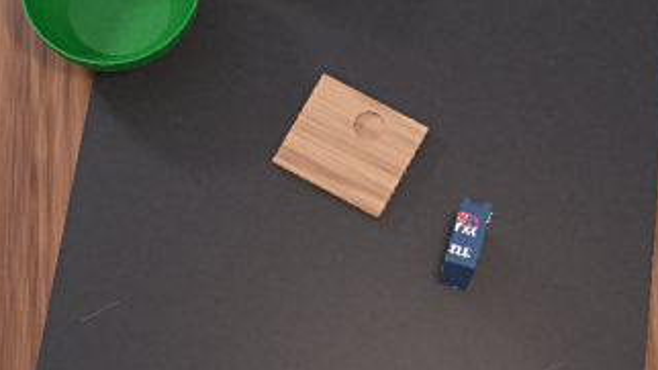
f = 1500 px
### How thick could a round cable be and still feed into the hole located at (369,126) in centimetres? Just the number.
2

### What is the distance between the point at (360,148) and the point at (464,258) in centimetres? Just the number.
12

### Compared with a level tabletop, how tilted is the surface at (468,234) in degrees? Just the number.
0

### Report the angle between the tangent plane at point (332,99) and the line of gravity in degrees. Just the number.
90

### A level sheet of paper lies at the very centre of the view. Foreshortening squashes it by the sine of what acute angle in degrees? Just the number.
74

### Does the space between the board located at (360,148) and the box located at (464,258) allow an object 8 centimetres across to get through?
No

